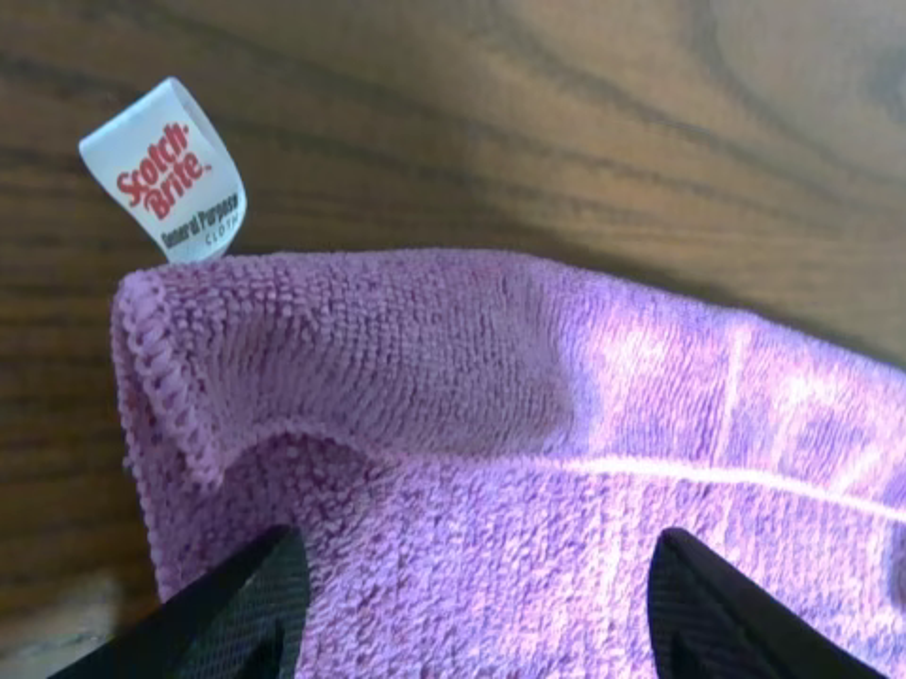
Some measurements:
What lateral direction in this image must the white tag at pixel 155,157 travel to become aligned with the gripper?
A) left
B) right
Answer: B)
Is the straight-line separation between the purple cloth at pixel 487,412 and the gripper's fingertips at most 50 millimetres?
A) No
B) Yes
Answer: B)
Which vertical direction in the frame moves the gripper toward the white tag at pixel 155,157?
A) down
B) up
Answer: B)
Would a 20 millimetres forward shift leave the gripper's fingertips beyond the white tag at pixel 155,157?
A) Yes
B) No
Answer: B)
